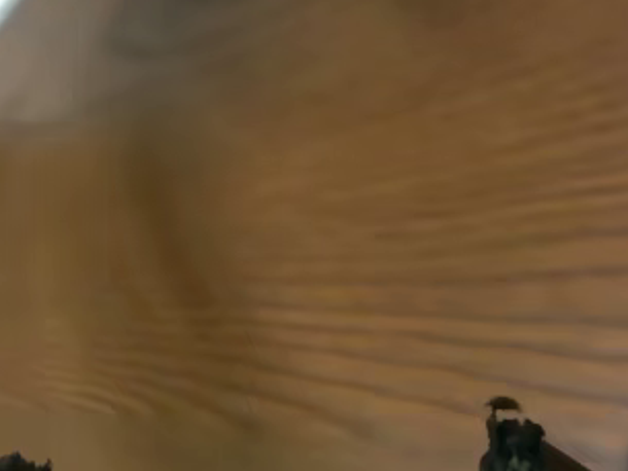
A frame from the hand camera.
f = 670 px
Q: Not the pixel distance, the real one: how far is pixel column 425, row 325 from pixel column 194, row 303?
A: 15.8 cm
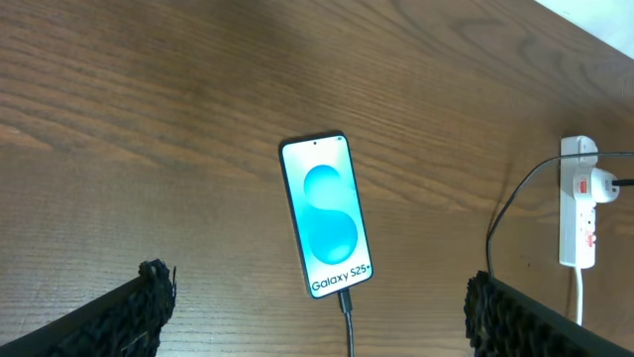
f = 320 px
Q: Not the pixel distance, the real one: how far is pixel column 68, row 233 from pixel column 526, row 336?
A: 29.3 cm
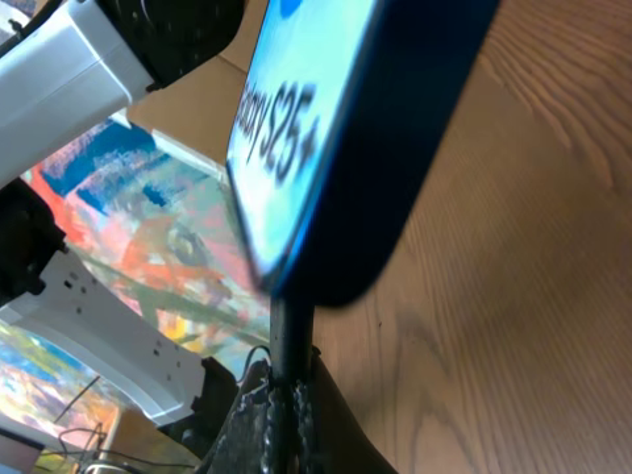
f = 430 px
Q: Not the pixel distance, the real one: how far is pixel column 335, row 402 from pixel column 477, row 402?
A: 31.3 cm
